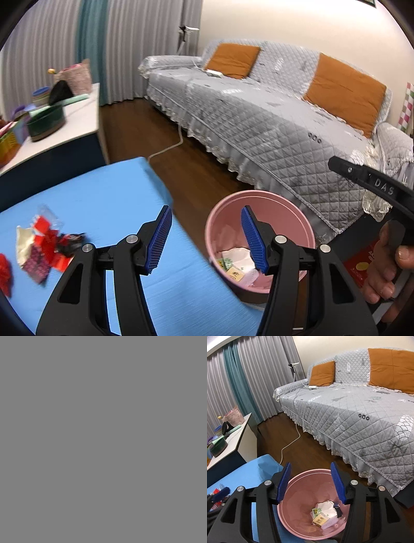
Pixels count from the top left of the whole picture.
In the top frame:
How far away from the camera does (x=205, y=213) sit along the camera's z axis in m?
0.657

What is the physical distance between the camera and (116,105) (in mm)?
1710

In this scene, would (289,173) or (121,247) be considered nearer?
(121,247)

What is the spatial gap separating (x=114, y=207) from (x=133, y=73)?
2.072 meters

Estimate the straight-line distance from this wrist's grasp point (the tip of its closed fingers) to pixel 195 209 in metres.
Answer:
0.557

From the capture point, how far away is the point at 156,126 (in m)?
1.254

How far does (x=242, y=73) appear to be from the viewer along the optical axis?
1.141 m

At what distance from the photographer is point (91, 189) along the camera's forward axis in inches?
11.06

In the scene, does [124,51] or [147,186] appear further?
[124,51]

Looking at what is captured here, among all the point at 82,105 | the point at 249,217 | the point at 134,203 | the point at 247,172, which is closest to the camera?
the point at 249,217

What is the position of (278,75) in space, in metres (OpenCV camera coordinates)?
(0.551, -0.724, 1.001)

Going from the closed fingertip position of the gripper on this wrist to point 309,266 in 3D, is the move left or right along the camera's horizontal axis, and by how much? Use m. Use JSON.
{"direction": "right", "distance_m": 0.054}

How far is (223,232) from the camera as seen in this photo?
401 millimetres

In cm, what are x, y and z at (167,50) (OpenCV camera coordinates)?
(-55.4, -164.2, 172.9)

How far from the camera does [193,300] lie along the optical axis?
159mm

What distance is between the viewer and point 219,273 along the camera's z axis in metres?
0.224

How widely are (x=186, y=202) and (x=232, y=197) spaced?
374 millimetres

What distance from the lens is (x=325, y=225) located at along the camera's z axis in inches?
16.62

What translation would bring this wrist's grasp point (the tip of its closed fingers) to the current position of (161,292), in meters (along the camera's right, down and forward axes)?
(-0.063, 0.134, 0.032)

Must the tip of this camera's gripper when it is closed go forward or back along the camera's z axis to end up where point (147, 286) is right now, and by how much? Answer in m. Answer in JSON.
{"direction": "forward", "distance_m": 0.035}

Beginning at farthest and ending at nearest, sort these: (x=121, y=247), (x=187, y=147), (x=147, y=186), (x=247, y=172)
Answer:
(x=187, y=147), (x=247, y=172), (x=147, y=186), (x=121, y=247)

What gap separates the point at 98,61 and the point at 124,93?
0.614 meters

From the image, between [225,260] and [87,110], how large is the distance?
2.214 feet

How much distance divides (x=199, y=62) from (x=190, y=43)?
57.8 cm

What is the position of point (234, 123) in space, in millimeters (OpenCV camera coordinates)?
(117, -192, 659)

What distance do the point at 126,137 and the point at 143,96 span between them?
1.183 metres

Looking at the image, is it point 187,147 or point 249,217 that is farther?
point 187,147
